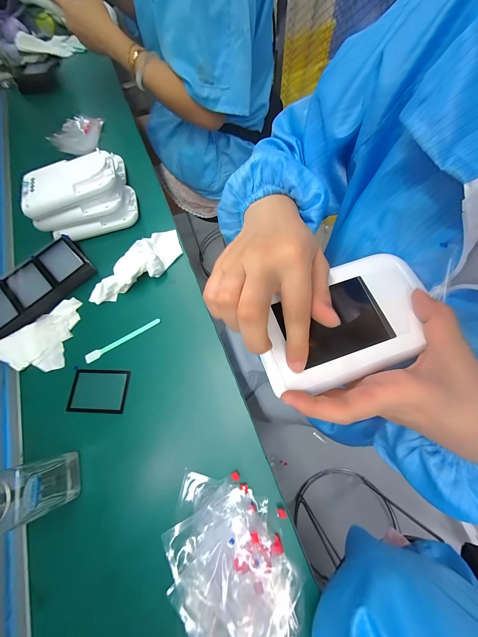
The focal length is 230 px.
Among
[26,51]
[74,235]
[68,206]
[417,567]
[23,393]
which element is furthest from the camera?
[26,51]

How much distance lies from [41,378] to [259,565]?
37.2cm

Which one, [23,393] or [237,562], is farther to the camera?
[23,393]

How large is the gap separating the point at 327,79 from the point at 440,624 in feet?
1.543

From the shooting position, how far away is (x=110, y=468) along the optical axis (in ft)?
1.102

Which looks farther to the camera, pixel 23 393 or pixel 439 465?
pixel 23 393

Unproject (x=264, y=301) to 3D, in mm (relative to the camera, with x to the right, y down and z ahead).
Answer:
(15, -10, 134)

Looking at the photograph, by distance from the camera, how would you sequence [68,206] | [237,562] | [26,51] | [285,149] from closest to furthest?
[237,562] < [285,149] < [68,206] < [26,51]

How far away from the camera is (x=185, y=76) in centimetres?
40.4

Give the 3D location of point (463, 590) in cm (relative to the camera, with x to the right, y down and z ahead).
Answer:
(20.7, 25.0, 21.1)

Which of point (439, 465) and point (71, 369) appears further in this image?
point (71, 369)

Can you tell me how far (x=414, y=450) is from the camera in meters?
0.202

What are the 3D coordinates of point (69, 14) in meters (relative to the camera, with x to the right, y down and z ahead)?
(-0.308, -0.552, 0.416)

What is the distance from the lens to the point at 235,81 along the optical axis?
41.4 cm

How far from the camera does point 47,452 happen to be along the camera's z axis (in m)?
0.314

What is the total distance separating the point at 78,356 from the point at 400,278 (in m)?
0.421

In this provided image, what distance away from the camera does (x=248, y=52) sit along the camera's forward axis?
40.5 centimetres

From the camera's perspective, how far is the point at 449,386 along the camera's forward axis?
146 mm

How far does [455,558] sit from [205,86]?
911mm

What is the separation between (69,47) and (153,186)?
490 millimetres

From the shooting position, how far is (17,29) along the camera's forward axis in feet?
2.044

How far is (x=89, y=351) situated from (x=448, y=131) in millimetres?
442

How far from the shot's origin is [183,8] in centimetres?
35.7
